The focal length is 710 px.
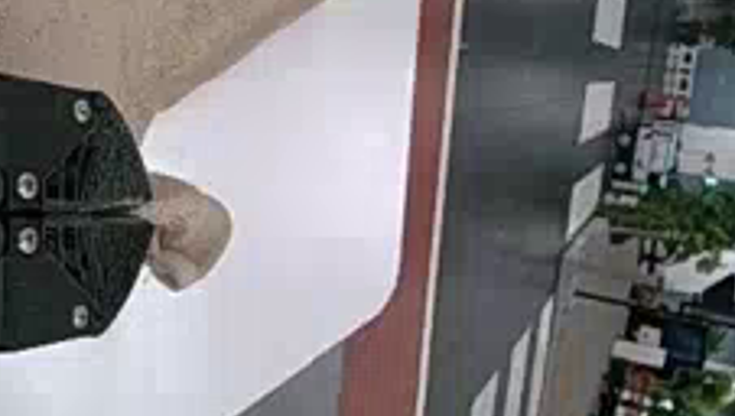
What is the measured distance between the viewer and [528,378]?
5.862 m

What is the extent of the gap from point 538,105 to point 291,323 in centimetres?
447.6

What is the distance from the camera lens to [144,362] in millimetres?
359

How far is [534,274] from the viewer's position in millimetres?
5523

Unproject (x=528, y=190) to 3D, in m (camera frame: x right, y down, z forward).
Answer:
(1.109, -0.122, 4.843)

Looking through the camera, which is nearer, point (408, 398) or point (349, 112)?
point (349, 112)

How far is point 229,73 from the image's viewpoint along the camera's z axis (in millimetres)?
387

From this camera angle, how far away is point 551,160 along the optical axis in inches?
211.82

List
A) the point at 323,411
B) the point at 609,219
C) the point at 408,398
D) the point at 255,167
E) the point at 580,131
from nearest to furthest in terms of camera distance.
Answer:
the point at 255,167 < the point at 323,411 < the point at 408,398 < the point at 580,131 < the point at 609,219

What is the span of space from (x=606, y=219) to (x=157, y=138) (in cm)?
855.4

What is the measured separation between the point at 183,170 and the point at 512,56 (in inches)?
150.41

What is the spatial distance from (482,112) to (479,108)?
0.169ft

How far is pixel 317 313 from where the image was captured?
20.02 inches

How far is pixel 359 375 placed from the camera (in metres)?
2.812

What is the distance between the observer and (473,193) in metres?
3.718

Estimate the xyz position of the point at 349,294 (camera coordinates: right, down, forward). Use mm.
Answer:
(-14, 67, 551)

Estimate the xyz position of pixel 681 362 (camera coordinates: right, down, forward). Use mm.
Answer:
(5860, 2890, 12976)

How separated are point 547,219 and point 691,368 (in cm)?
899.9

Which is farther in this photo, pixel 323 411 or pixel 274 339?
pixel 323 411

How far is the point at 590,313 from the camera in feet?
27.769

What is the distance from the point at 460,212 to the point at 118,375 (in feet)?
10.783

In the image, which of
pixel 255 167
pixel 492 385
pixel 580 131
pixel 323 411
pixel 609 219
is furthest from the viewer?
pixel 609 219
